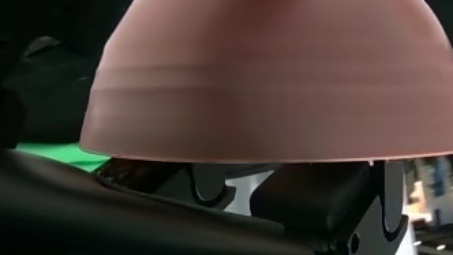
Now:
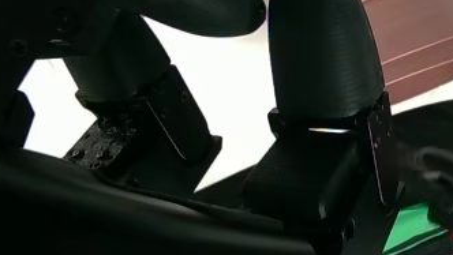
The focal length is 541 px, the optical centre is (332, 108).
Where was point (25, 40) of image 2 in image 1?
on the gripper
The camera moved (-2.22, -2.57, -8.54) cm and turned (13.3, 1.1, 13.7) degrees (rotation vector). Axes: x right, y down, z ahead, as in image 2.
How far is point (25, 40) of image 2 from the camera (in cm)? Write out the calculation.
In image 1: it moves with the camera, so can't triangulate
Estimated depth ≈ 6.9 cm
